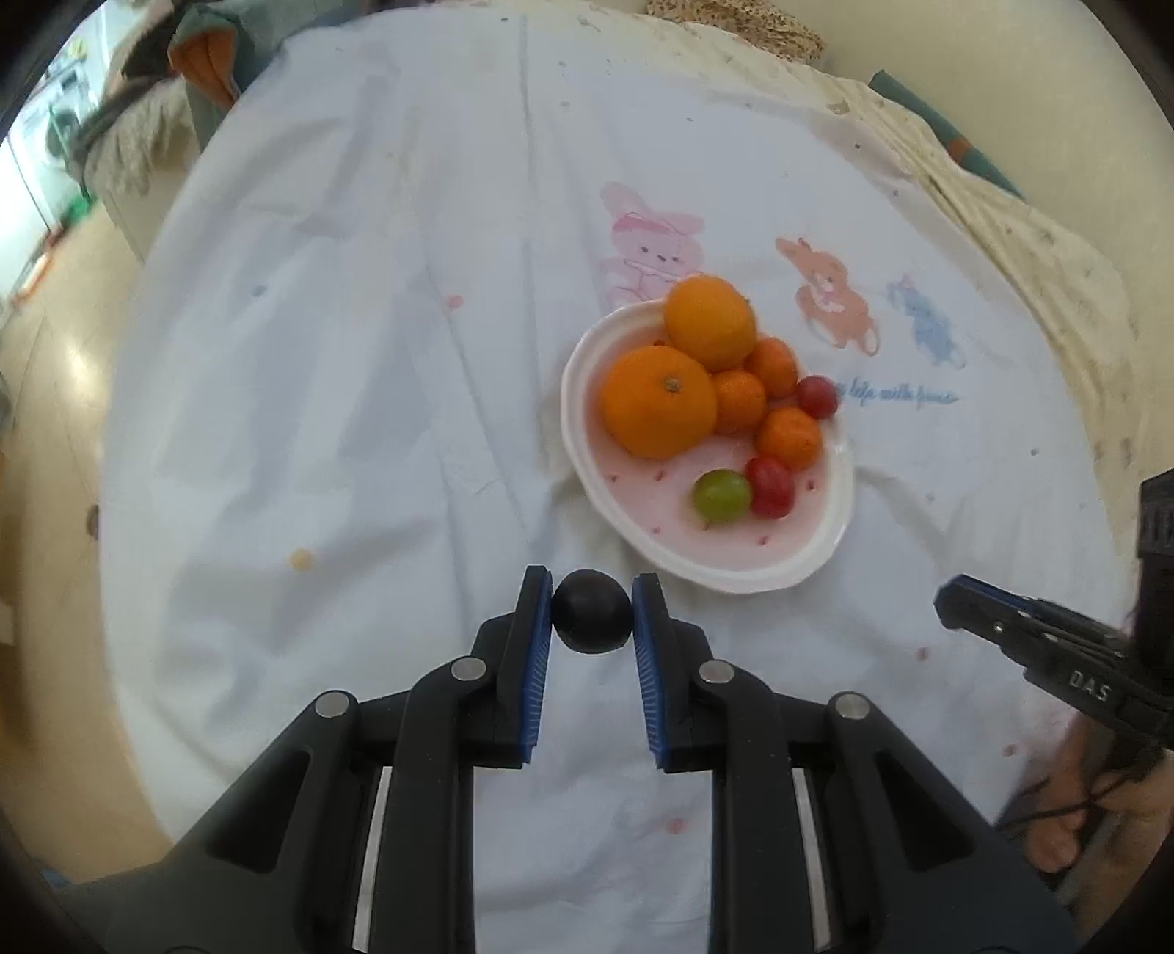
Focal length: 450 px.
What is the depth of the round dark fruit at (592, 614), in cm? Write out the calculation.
Actual size: about 2.2 cm
Endpoints: (592, 570), (592, 654)
Size in pixels = 654 - 570 = 84 px
Distance = focal length * actual size / size in pixels = 450 * 2.2 / 84 = 11.8 cm
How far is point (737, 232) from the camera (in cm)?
35.2
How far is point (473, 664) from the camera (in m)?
0.079
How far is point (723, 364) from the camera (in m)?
0.255
